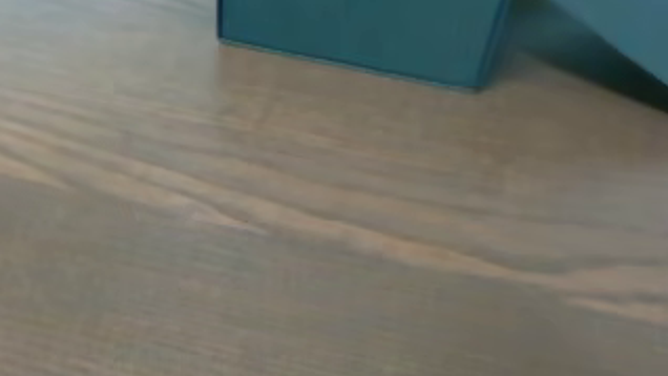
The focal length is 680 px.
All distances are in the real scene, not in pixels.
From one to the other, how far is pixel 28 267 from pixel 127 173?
7.9 cm

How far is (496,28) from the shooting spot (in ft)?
1.41

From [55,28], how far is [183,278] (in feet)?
0.85

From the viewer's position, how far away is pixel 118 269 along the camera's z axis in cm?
30.6

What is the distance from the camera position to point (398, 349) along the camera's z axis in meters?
0.29

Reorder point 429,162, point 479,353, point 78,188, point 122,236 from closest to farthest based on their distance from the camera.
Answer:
1. point 479,353
2. point 122,236
3. point 78,188
4. point 429,162

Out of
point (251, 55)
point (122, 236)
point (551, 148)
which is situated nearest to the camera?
point (122, 236)

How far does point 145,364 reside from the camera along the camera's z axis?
0.27m

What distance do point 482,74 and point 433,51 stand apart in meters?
0.03

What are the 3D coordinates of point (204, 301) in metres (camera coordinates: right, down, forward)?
(-0.058, 0.051, 0.299)

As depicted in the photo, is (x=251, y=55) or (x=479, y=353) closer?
(x=479, y=353)

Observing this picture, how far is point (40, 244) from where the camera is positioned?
1.021 ft

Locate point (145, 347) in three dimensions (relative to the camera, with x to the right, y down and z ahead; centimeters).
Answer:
(-7.9, 6.7, 27.7)

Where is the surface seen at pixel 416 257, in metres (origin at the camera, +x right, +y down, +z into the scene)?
(0.038, 0.033, 0.337)

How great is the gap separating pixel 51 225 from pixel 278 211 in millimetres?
114

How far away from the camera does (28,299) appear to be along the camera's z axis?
0.937ft

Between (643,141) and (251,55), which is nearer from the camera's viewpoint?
(643,141)

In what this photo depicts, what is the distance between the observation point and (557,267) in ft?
1.12

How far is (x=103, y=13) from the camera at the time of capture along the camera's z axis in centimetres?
49.0

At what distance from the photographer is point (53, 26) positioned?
1.530 ft

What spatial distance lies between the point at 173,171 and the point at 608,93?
291 millimetres

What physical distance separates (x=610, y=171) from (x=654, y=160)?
0.03 meters
